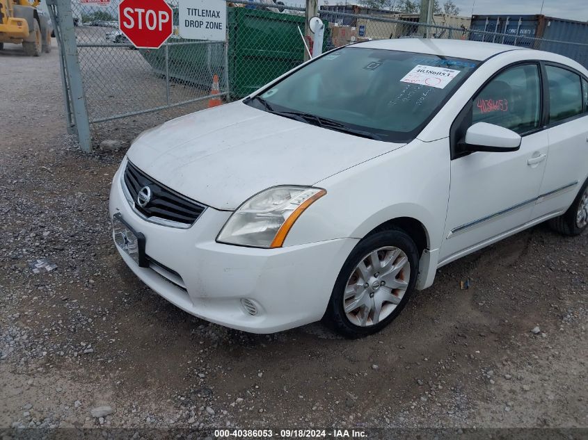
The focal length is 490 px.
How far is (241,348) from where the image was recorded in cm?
279

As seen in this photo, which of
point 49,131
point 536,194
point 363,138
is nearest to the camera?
point 363,138

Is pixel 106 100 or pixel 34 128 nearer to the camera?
pixel 34 128

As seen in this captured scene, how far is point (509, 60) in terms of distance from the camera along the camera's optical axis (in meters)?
3.34

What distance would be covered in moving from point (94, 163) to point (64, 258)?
218 cm

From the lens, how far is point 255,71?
871 centimetres

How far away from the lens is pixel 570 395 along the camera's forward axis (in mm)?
2646

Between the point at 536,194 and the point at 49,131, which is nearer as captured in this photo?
the point at 536,194

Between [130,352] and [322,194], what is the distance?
1.39 meters

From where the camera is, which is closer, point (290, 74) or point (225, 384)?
point (225, 384)

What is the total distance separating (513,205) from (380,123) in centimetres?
121

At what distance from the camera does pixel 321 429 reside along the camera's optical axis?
7.59 ft

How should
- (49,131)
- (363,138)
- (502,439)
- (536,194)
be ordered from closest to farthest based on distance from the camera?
(502,439), (363,138), (536,194), (49,131)

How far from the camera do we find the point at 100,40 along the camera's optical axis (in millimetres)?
5426

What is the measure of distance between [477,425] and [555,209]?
7.79 feet

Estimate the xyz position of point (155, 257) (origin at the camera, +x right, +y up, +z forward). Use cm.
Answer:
(-74, -20, 259)

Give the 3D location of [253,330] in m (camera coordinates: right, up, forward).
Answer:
(-0.20, -0.56, 2.45)

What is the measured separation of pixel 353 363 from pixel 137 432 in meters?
1.19

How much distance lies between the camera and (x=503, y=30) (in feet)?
65.5

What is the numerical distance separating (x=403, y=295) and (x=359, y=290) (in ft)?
1.35

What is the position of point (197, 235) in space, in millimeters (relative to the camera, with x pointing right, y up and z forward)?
(-476, -79, 2404)

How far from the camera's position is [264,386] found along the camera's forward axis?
254 cm

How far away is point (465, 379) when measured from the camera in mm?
2715
